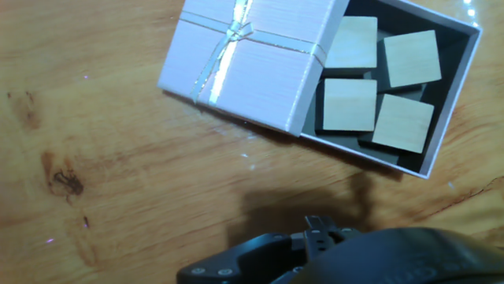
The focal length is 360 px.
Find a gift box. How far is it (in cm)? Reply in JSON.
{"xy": [250, 46], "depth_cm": 31.6}
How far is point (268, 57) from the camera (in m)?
0.308
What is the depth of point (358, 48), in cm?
34.1
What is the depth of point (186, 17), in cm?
34.7
